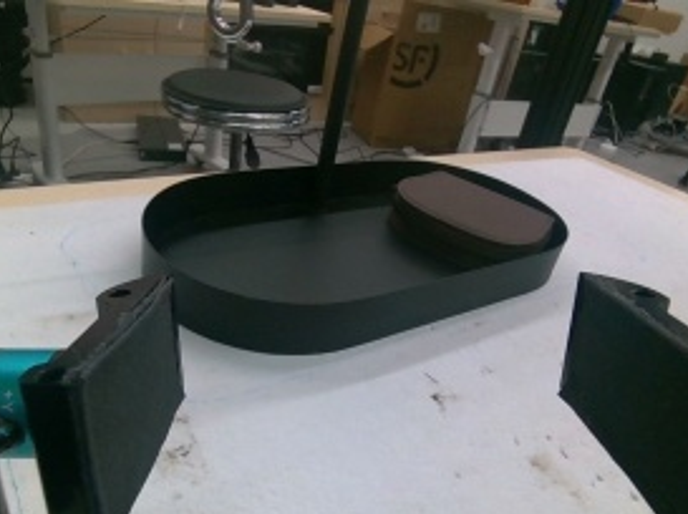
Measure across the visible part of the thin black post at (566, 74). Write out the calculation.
Actual size ~ 10.4 cm
Edge pixels: (545, 67), (585, 81)
Size in the image = sqrt((585 - 545)**2 + (81 - 67)**2) = 42 px
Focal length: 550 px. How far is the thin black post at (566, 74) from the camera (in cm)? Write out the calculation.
Depth = focal length * actual size / size in the image = 550 * 10.4 / 42 = 136.2 cm
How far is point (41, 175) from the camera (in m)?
1.732
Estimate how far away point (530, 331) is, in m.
0.319
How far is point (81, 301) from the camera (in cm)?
27.3
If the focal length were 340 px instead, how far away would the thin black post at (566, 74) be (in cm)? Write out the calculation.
Depth = focal length * actual size / size in the image = 340 * 10.4 / 42 = 84.2 cm
